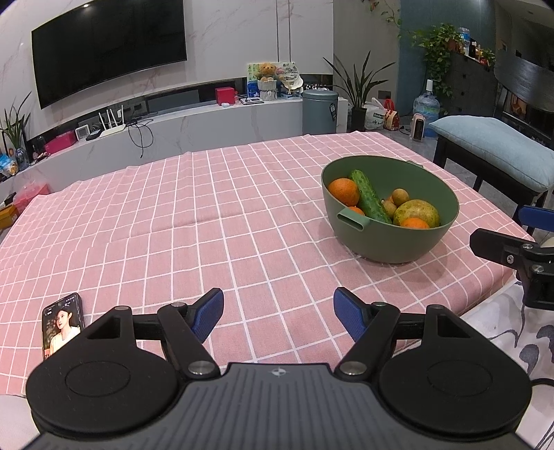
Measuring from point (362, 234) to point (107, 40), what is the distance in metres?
1.98

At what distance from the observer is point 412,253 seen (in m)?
0.28

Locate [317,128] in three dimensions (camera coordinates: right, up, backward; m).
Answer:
(0.267, 0.689, -1.651)

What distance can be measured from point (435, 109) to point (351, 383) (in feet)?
8.62

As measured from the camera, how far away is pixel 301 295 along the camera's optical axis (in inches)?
11.04

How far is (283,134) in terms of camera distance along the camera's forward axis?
181.6 cm

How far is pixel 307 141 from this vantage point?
67.4 centimetres

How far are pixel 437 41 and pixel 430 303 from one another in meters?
2.80

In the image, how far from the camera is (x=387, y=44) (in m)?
1.78

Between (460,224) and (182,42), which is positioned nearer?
(460,224)

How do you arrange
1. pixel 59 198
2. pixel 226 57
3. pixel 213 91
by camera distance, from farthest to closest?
pixel 213 91 > pixel 226 57 > pixel 59 198

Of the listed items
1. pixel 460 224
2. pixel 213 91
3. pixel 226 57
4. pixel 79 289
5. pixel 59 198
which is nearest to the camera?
pixel 79 289

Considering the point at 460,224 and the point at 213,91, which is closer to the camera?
the point at 460,224

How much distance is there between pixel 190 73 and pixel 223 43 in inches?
12.82

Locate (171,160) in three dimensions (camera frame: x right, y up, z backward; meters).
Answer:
(-0.278, 0.182, -0.613)

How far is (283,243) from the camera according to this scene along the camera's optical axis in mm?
348

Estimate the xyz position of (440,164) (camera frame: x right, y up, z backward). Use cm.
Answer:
(56.7, 22.8, -75.2)

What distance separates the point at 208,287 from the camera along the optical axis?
0.954 ft

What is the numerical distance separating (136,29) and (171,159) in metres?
1.44

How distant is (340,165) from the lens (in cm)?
37.7

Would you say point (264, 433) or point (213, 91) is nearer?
point (264, 433)

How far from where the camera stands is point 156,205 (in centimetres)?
44.0

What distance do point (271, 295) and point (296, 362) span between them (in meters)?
0.09
